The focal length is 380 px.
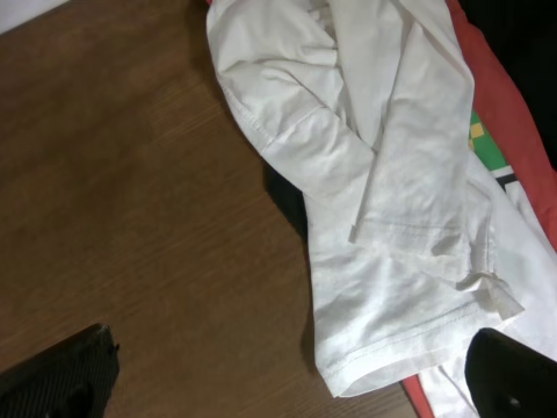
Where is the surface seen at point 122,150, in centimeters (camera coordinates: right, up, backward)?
(-12.4, 4.7, -30.3)

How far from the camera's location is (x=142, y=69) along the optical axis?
0.31 metres

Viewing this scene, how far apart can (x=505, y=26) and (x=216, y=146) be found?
25.4 cm

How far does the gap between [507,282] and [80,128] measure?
341mm

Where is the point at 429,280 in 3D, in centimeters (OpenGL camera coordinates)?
(10.4, -4.9, -25.6)

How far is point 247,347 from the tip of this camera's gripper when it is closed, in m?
0.20

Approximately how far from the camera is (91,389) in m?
0.08

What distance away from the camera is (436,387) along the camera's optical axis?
0.27 metres

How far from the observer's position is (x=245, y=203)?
0.30 metres

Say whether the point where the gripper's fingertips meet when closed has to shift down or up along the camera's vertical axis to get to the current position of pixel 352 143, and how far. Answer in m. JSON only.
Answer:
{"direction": "up", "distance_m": 0.082}

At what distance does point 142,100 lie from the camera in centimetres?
30.9

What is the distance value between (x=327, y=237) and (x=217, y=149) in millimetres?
112

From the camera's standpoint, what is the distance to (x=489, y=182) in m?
0.26

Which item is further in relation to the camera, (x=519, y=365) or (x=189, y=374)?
(x=189, y=374)

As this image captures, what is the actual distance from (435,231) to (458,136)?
0.07 meters

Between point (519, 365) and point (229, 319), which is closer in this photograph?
point (519, 365)

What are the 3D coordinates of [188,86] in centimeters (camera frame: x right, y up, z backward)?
(-7.4, 10.1, -31.1)

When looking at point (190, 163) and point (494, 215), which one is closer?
point (494, 215)

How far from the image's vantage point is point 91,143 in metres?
0.30

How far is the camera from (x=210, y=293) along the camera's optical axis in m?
0.29

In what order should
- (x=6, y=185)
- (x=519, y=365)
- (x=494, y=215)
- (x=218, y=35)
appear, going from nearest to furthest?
(x=519, y=365)
(x=494, y=215)
(x=218, y=35)
(x=6, y=185)

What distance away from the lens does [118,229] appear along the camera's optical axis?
11.61 inches

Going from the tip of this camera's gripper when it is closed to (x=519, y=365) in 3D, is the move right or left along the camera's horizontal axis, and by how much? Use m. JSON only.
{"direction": "right", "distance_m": 0.045}

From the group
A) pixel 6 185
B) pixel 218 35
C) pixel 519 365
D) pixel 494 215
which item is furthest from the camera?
pixel 6 185

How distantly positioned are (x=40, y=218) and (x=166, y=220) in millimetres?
98

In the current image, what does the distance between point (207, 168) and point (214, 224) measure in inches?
1.77

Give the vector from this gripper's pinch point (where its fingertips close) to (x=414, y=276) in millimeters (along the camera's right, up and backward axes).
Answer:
(92, -13, -165)
